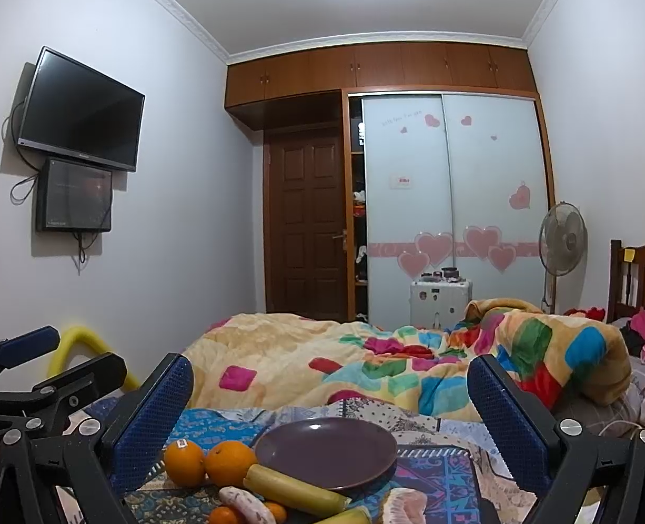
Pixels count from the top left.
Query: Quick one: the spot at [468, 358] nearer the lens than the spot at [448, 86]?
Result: yes
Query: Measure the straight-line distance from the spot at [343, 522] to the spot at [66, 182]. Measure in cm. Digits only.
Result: 144.4
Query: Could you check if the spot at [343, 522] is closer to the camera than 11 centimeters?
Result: no
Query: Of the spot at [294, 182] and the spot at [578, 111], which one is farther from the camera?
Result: spot at [294, 182]
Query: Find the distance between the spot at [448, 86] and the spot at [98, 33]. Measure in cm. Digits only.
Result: 229.8
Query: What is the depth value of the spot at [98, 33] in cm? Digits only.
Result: 104.3
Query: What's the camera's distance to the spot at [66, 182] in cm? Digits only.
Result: 100.5
